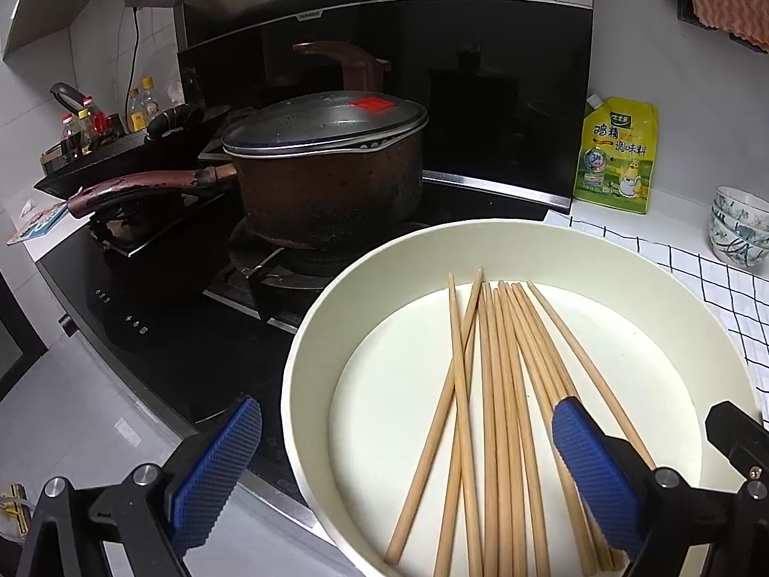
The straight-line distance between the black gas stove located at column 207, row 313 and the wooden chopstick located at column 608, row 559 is 391 millimetres.
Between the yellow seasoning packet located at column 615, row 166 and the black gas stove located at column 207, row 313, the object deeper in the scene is the yellow seasoning packet.
